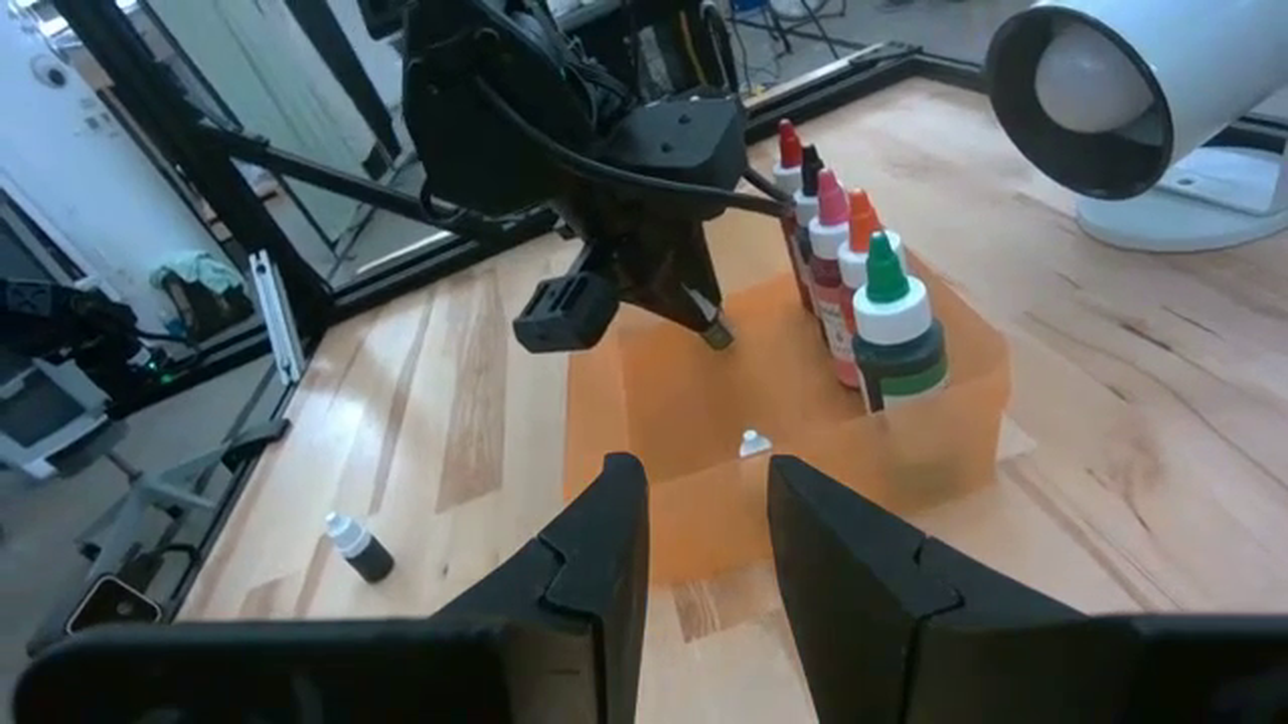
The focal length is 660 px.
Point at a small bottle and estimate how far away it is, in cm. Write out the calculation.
Pixel: (369, 556)
Edge pixels: (329, 513), (386, 576)
Span in pixels = sqrt((386 - 329)**2 + (576 - 513)**2) = 85 px
Physical span ~ 4.8 cm
Depth = focal length * physical span / span in pixels = 660 * 4.8 / 85 = 37.3 cm
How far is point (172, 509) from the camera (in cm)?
219.3
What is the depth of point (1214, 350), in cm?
29.0
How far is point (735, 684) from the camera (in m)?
0.25
